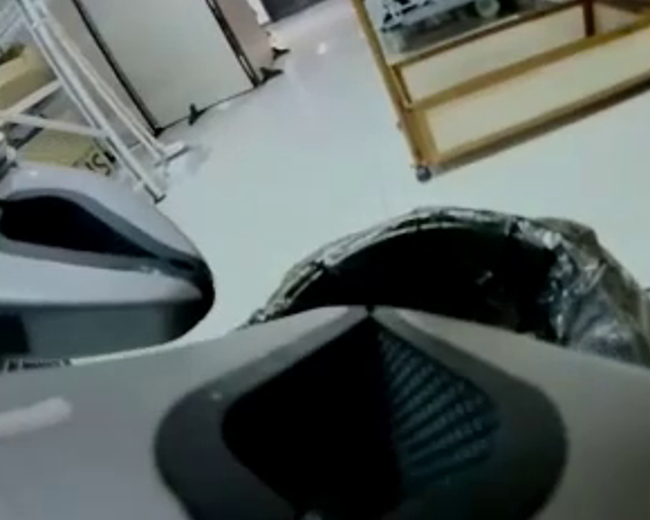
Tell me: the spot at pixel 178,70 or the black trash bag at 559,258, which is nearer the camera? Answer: the black trash bag at 559,258
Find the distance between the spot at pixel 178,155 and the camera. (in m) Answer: 1.40 m
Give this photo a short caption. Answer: Robot gripper near a bag-lined bin
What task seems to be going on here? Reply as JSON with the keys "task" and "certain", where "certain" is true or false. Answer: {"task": "possibly dropping something into a bin", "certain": false}
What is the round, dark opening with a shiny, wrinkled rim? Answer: It looks like a trash bin lined with a black plastic bag.
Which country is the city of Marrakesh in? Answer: Morocco
